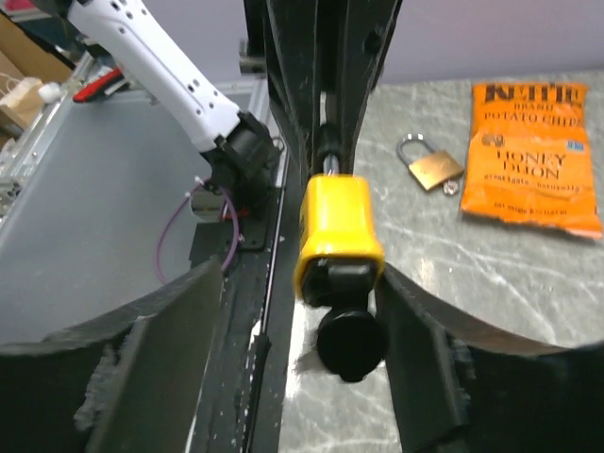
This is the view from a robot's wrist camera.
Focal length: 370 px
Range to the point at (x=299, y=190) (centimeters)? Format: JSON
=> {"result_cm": 59.8}
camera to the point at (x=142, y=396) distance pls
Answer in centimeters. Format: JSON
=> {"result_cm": 8.1}
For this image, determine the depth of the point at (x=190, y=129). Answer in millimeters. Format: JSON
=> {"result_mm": 459}
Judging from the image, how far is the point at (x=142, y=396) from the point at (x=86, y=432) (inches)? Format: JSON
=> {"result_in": 0.6}
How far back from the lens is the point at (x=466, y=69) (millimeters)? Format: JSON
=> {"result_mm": 692}
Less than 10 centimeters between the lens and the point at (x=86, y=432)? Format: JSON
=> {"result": true}
